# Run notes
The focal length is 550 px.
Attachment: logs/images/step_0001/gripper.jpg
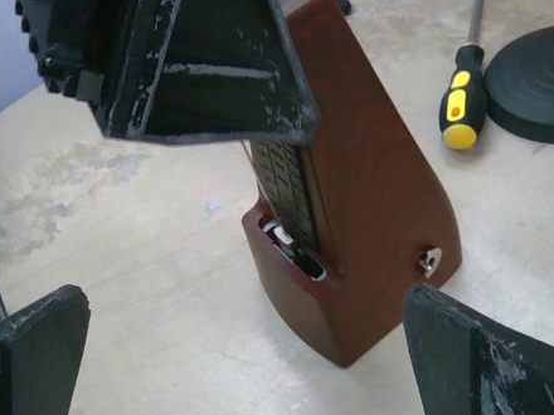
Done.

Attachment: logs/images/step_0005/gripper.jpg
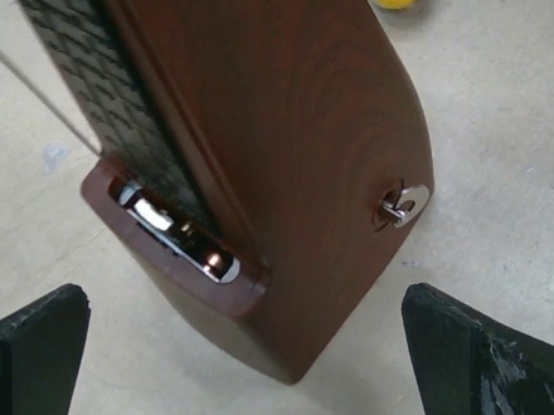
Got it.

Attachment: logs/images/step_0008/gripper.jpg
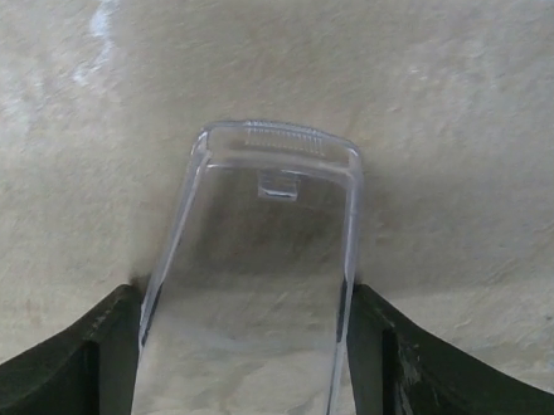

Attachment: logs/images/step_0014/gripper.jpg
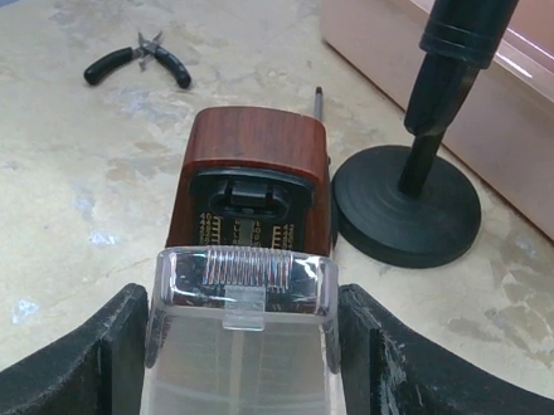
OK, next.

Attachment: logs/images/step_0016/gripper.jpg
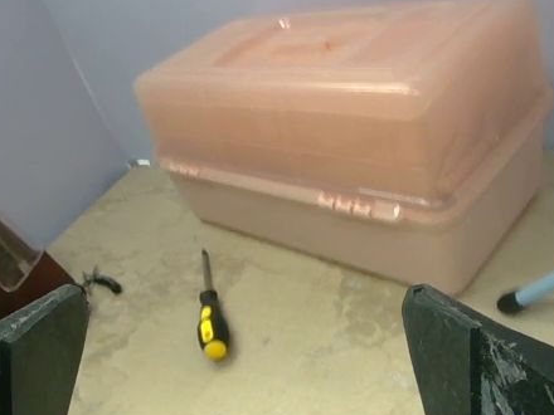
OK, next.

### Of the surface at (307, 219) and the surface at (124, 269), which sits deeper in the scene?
The surface at (124, 269)

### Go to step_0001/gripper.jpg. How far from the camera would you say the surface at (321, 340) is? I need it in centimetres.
30.9 cm

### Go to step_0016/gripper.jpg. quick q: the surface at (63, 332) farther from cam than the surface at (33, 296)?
No

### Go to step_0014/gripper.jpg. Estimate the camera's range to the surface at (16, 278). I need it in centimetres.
34.1 cm

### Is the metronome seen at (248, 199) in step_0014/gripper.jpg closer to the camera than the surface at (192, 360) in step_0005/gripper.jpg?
Yes

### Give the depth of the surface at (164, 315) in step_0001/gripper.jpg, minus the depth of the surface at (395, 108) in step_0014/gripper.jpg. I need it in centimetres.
-11.2 cm

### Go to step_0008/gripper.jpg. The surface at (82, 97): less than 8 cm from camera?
No

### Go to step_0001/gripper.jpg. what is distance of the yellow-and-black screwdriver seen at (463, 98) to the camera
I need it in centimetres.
37.9 cm

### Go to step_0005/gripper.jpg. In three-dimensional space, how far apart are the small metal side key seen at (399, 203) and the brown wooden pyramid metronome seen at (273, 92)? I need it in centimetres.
8.1 cm

